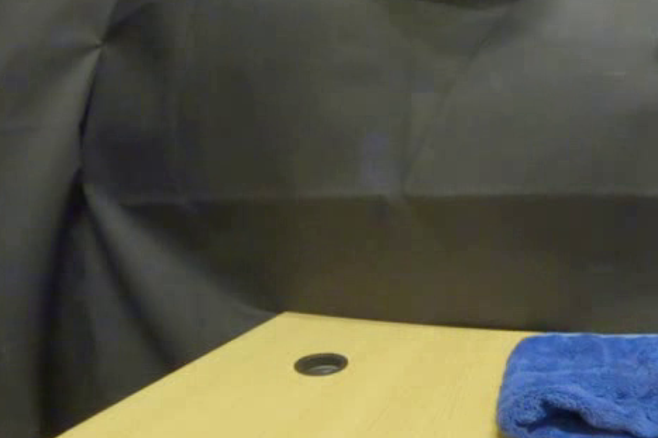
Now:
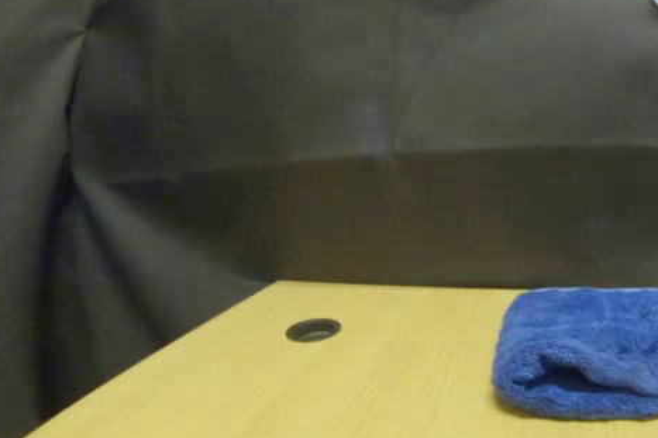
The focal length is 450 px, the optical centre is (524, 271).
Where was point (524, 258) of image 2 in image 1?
[528, 301]
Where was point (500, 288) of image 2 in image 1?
[505, 330]
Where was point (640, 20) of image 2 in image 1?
[648, 66]
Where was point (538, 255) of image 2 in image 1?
[542, 299]
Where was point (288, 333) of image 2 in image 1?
[296, 365]
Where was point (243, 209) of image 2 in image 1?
[253, 239]
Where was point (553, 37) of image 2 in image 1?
[563, 83]
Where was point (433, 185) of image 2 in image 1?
[441, 226]
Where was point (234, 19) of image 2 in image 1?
[251, 48]
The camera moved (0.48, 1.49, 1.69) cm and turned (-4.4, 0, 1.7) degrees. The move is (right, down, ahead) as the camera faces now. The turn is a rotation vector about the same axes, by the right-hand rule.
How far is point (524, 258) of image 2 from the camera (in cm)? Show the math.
In image 1: (528, 301)
Lens distortion: small
With the camera's turn undone = (528, 301) rotated by (4.4, 0, -1.7) degrees = (528, 266)
Parallax in y = 266 − 258 = 8 px, too small to triangulate
Depth by eye ≈ 54.0 cm
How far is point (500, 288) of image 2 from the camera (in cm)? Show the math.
In image 1: (505, 330)
Lens distortion: too large to triangulate
Depth by eye ≈ 55.6 cm
